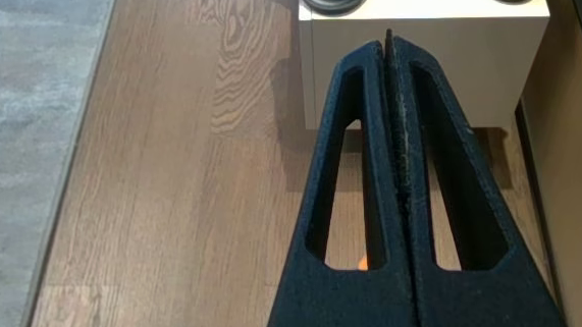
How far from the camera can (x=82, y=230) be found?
126.6 centimetres

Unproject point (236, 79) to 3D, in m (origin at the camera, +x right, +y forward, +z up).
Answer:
(-0.121, 1.431, 0.186)

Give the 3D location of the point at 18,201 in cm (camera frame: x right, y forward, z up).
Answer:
(-52.5, 130.1, -6.8)

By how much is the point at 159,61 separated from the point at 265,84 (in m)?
0.249

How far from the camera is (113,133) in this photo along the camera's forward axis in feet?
4.504

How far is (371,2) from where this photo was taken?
981mm

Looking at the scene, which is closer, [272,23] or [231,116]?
[231,116]

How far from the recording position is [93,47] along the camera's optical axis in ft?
4.913

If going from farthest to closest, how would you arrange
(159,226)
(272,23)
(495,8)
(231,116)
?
(272,23)
(231,116)
(159,226)
(495,8)

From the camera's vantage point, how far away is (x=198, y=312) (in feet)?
3.846

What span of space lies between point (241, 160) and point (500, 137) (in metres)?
0.534

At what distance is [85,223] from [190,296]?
257 millimetres

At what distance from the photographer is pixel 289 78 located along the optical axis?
56.22 inches

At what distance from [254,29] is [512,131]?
62.5cm

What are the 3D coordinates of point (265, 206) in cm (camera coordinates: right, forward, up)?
(-5.0, 127.1, -7.7)

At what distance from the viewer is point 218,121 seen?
137.8 cm

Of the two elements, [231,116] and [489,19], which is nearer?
[489,19]

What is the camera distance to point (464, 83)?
3.625 ft

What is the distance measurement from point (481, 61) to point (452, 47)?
65 mm

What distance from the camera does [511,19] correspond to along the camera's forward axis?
97.0 centimetres

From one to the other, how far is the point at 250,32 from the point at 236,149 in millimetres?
322

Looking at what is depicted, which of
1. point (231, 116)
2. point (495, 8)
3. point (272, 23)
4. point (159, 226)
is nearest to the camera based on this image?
point (495, 8)
